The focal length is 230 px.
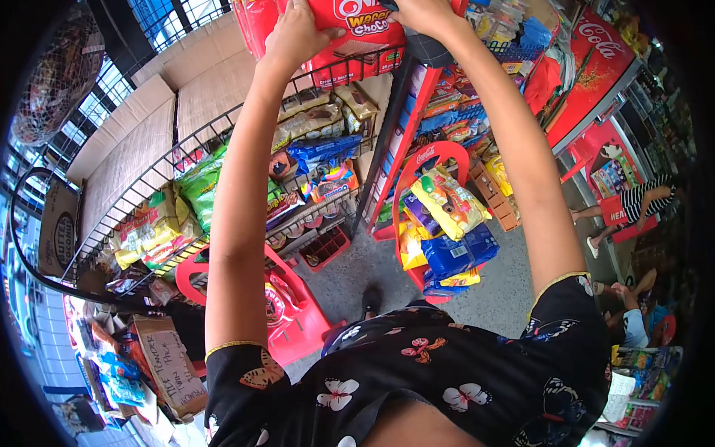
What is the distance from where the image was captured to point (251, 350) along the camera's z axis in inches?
6.57

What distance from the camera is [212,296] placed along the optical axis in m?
0.187

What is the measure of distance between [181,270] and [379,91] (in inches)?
30.85

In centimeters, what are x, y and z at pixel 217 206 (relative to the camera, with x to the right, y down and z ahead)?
(-14.3, -1.7, 20.6)

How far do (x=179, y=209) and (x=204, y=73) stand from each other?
1.122ft

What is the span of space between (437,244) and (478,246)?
0.466 feet

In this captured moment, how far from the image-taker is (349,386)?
0.170 meters

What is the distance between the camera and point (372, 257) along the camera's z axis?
1399mm

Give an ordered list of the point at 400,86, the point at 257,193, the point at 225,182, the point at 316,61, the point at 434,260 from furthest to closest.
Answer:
the point at 434,260
the point at 400,86
the point at 316,61
the point at 257,193
the point at 225,182

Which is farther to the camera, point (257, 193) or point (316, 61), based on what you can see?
point (316, 61)

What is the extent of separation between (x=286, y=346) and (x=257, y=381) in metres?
0.821

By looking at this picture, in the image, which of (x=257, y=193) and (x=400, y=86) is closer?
(x=257, y=193)

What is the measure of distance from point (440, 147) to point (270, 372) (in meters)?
0.764

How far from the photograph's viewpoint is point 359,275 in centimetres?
136.3

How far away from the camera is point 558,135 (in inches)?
38.36

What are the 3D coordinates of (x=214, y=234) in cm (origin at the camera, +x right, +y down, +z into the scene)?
(-14.8, 1.2, 20.6)

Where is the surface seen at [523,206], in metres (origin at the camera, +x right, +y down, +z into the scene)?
(0.197, -0.019, 0.221)

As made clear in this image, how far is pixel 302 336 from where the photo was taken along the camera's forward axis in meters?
0.860

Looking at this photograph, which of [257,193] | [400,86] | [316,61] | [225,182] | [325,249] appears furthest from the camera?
[325,249]

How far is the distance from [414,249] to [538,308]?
726 mm

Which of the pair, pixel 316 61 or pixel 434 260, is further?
pixel 434 260

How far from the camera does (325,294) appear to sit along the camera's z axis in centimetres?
133.8

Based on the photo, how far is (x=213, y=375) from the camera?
0.137m
